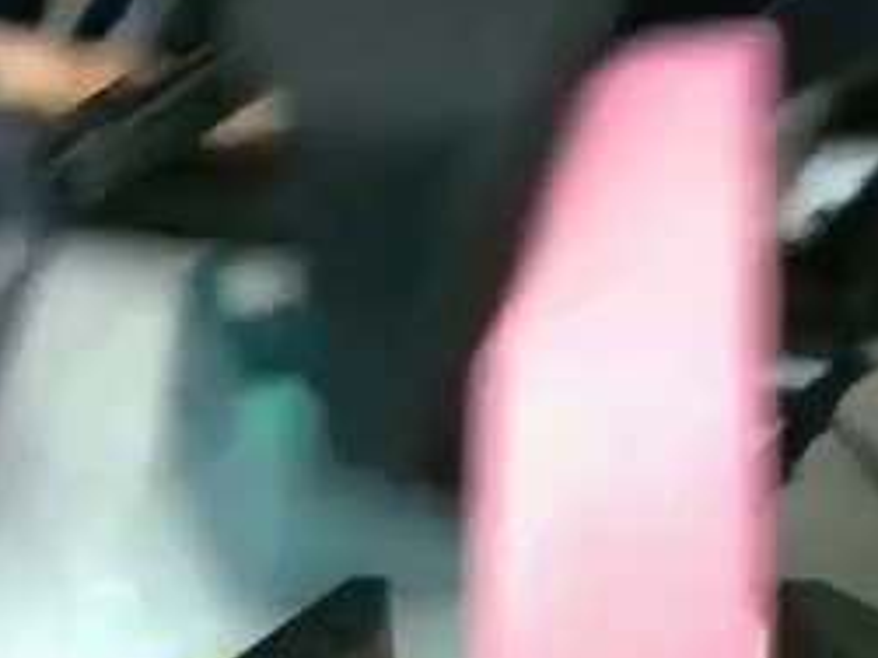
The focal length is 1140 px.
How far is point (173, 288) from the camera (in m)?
0.429
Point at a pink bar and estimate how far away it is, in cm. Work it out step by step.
Position in the image: (624, 404)
Edge pixels: (474, 452), (771, 455)
Size in the image = sqrt((771 - 474)^2 + (455 - 452)^2) = 297 px
Physical size: about 2.7 cm
Distance = focal length * physical size / size in the image = 1140 * 2.7 / 297 = 10.4 cm
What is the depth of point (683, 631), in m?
0.100
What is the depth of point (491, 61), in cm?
10.4
